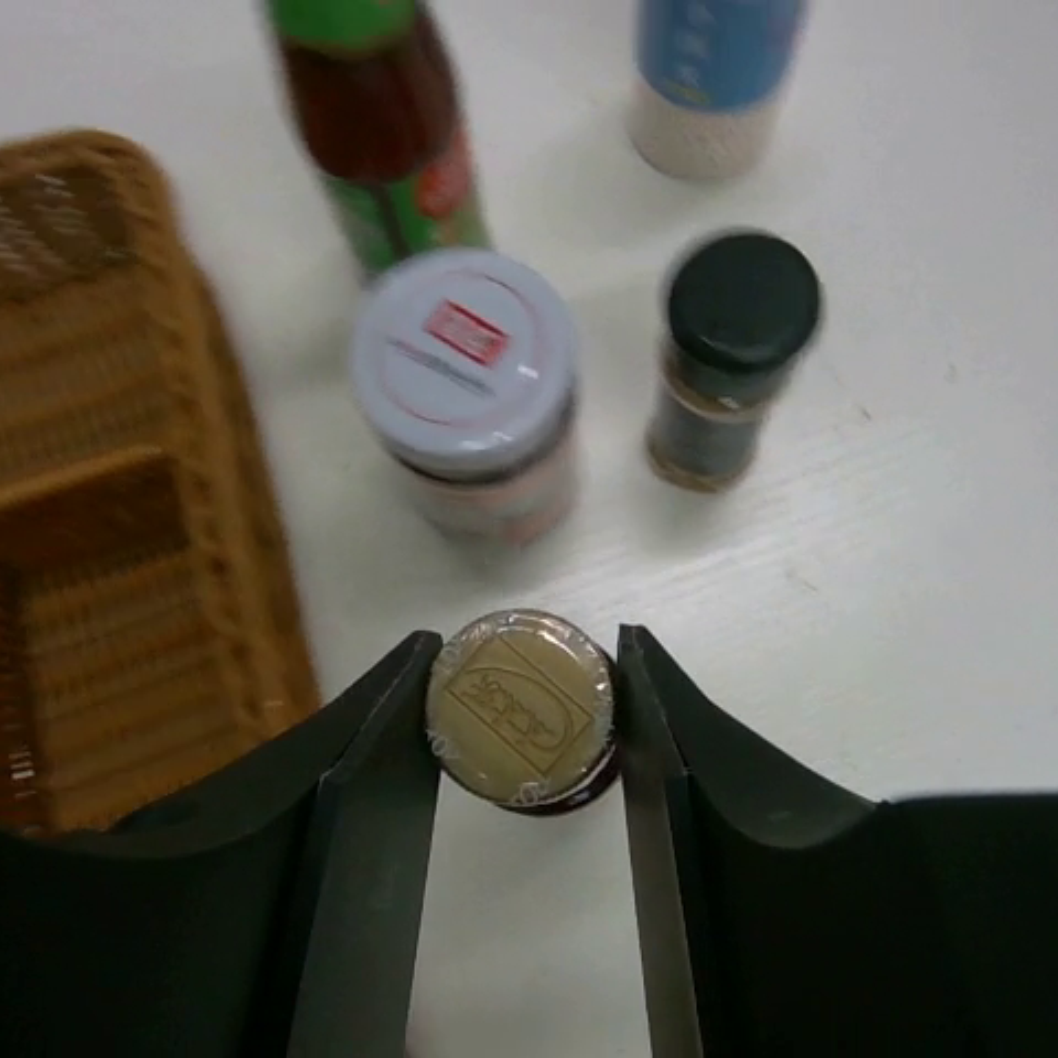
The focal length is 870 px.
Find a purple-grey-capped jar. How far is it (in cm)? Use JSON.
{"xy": [461, 364], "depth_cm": 22.9}
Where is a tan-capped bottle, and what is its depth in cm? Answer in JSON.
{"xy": [521, 706], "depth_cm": 12.8}
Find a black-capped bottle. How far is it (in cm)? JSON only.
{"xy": [739, 309], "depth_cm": 21.8}
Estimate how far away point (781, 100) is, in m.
0.327
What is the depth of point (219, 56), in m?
0.377
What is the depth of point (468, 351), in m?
0.230
